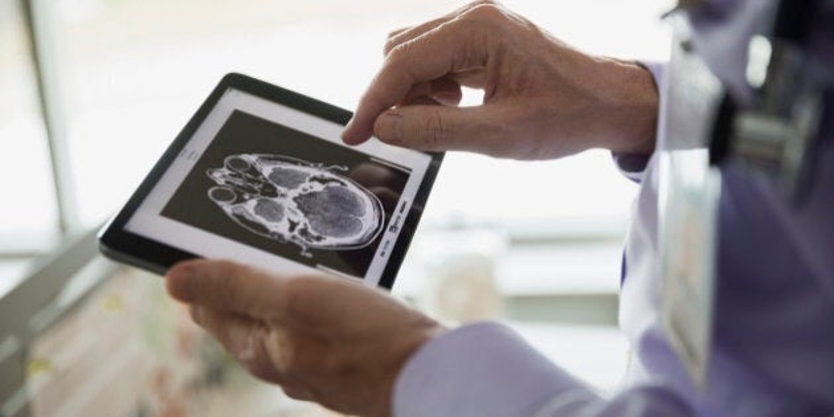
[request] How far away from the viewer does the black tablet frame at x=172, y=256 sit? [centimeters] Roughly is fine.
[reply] approximately 67 centimeters
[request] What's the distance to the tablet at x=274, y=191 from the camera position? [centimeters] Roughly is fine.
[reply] approximately 73 centimeters
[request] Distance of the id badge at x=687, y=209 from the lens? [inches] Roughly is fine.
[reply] approximately 22 inches
